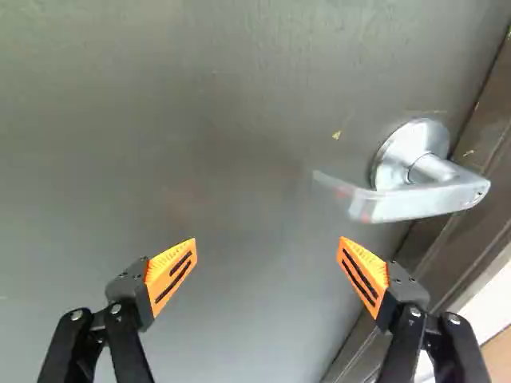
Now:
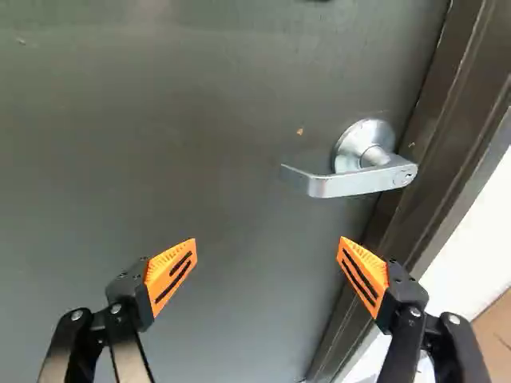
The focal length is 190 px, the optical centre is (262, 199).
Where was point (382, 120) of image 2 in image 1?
[438, 123]
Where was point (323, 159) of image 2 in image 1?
[361, 169]
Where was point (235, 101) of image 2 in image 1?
[260, 97]
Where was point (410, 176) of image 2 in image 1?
[480, 195]
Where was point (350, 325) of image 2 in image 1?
[373, 350]
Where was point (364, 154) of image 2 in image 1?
[415, 164]
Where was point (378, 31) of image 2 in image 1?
[441, 12]
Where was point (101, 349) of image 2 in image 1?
on the gripper
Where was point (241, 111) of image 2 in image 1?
[267, 109]
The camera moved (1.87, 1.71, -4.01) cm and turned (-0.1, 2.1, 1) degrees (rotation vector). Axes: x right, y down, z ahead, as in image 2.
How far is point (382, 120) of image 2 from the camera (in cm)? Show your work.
In image 1: (438, 123)
Lens distortion: small
Corrected for the turn = (438, 123) rotated by (0.1, -2.1, -1) degrees = (424, 122)
Shift in x = 424 - 382 = 42 px
Pixels from centre = 424 - 262 = 162 px
Depth = (focal length × move right - pixels from centre × move ahead) / shift = (190 × 1.87 - 162 × (-4.01)) / 42 = (355.3 - (-649.62)) / 42 = 1004.92 / 42 = 23.9 cm
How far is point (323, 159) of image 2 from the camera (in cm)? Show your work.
In image 1: (361, 169)
Lens distortion: small
Corrected for the turn = (361, 169) rotated by (0.1, -2.1, -1) degrees = (352, 168)
Shift in x = 352 - 323 = 29 px
Pixels from centre = 352 - 262 = 90 px
Depth = (focal length × move right - pixels from centre × move ahead) / shift = (190 × 1.87 - 90 × (-4.01)) / 29 = (355.3 - (-360.9)) / 29 = 716.2 / 29 = 24.7 cm
